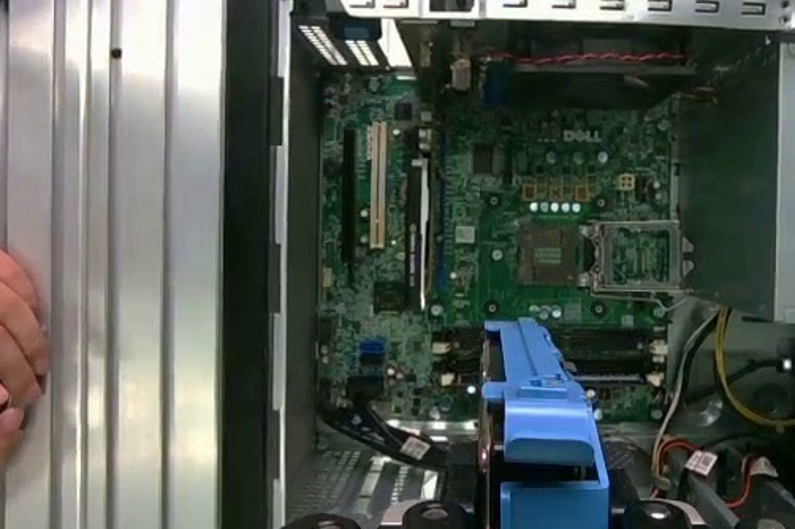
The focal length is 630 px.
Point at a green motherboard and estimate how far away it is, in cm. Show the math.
Pixel: (471, 209)
Endpoints: (322, 246), (682, 249)
Size in pixels = sqrt((682 - 322)^2 + (249 - 246)^2) = 360 px
Actual size: about 24.4 cm
Depth = focal length * actual size / size in pixels = 630 * 24.4 / 360 = 42.7 cm
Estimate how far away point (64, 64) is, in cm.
45.0
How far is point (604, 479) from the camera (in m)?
0.126
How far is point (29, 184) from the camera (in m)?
0.449
